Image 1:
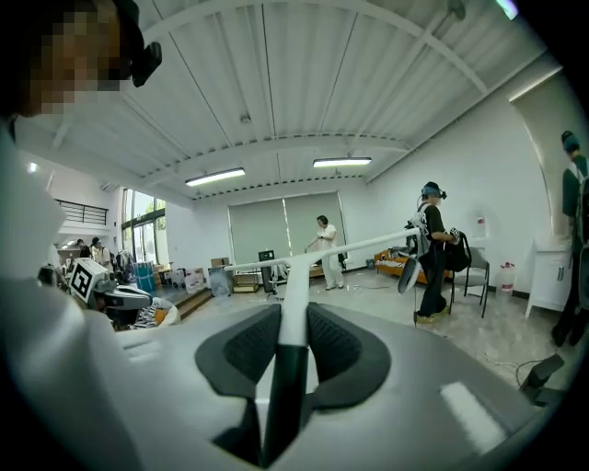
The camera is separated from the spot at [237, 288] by 12 feet.
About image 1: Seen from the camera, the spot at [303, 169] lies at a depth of 12 feet.
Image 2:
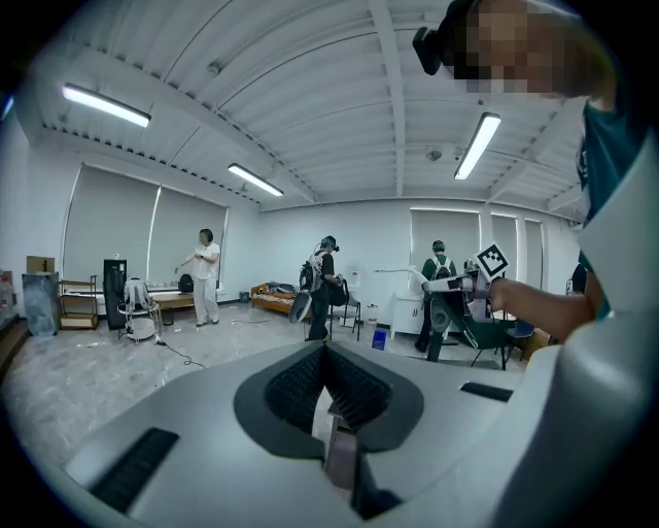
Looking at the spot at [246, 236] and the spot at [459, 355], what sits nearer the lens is the spot at [459, 355].
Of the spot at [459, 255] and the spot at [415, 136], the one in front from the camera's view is the spot at [415, 136].
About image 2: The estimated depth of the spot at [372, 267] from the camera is 11 feet.
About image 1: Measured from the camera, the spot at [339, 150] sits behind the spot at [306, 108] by 4 feet.
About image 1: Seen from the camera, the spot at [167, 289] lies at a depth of 11 feet.
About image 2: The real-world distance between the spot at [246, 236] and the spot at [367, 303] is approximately 13 feet.
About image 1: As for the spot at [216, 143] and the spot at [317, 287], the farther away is the spot at [317, 287].
